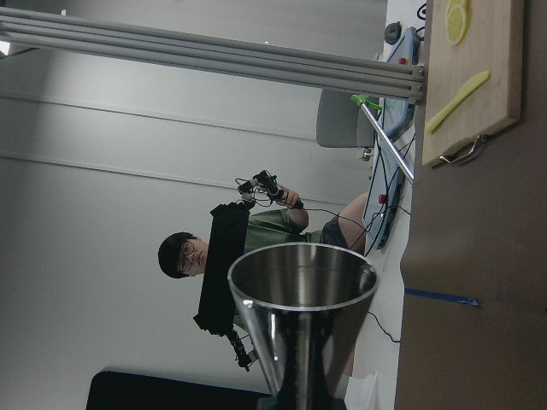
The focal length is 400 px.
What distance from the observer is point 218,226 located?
4.325ft

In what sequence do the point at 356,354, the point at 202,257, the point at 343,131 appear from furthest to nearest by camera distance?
the point at 343,131 → the point at 202,257 → the point at 356,354

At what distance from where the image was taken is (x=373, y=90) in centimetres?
74.9

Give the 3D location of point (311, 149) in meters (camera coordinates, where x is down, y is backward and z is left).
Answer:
(-0.396, -2.735, -0.259)

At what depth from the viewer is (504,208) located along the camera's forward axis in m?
0.454

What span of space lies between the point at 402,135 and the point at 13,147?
2.602 metres

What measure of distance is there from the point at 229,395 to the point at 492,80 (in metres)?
2.328

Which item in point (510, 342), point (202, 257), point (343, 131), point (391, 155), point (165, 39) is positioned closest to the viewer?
point (510, 342)

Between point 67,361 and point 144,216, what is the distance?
39.65 inches

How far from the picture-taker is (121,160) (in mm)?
2666

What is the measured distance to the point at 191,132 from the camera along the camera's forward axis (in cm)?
271.2

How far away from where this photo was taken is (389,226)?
115.5 centimetres

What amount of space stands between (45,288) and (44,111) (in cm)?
118.5

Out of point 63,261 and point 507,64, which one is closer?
point 507,64

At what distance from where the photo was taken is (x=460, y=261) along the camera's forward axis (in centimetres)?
53.5

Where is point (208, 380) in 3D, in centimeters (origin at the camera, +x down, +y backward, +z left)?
(107.2, -245.8, 40.7)

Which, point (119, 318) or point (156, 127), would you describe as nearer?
point (119, 318)

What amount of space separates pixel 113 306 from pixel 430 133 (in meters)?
2.384

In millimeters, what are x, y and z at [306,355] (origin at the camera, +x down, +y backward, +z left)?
(53, -142, -12)

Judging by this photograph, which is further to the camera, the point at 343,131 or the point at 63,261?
the point at 63,261

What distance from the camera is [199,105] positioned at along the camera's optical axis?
2744mm

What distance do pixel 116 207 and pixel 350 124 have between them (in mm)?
1596

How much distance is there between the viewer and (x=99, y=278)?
2548 mm
